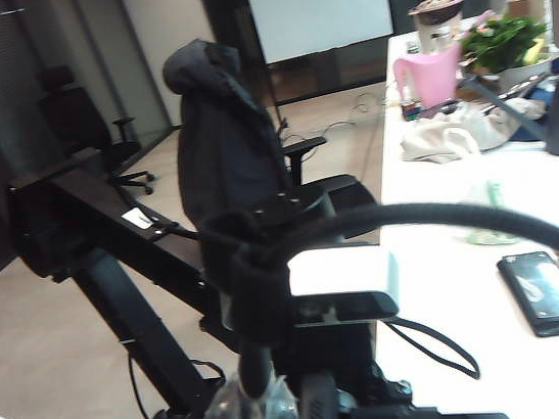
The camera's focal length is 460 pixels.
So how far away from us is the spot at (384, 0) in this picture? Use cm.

approx. 368.1 cm

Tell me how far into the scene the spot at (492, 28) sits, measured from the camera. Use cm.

approx. 139.5 cm

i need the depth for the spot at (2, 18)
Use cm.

approx. 366.0 cm

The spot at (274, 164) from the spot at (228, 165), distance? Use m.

approx. 0.156 m

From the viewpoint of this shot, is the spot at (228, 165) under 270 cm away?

yep

